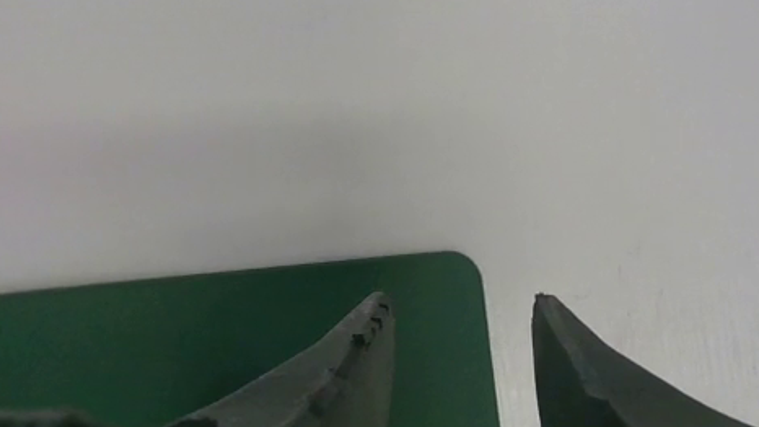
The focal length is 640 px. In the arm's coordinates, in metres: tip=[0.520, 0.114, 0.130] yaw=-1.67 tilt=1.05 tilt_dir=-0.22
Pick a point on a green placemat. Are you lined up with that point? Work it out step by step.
Green placemat: at (132, 352)
Spot straight below the gripper: (409, 318)
Offset right in the picture ≈ -0.101 m
Offset up in the picture ≈ -0.014 m
Picture right, in the arm's axes = (cos(yaw), sin(yaw)) = (cos(-1.67), sin(-1.67)) = (-0.099, -0.995)
Picture up, in the arm's axes = (-sin(yaw), cos(yaw)) = (0.995, -0.099)
Move = offset right * picture right + offset up * picture up = -0.101 * (-0.099, -0.995) + (-0.014) * (0.995, -0.099) = (-0.004, 0.102) m
Goal = tip + move = (0.520, 0.114) + (-0.004, 0.102) = (0.516, 0.216) m
Length of the move = sqrt((-0.004)^2 + 0.102^2) = 0.102 m
Lined up (within 0.02 m)? 0.102 >= 0.02, so no
